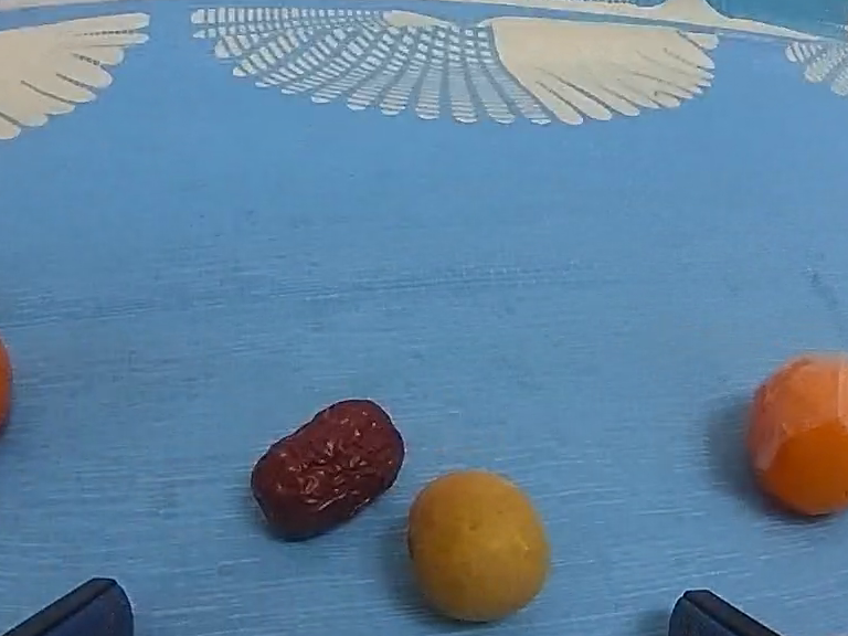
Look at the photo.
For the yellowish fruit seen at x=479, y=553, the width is 0.024 metres.
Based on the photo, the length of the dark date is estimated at 0.032 metres.
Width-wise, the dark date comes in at 0.021 metres.
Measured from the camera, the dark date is 0.163 metres away.
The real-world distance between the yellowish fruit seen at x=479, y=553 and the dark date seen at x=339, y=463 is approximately 0.036 metres.
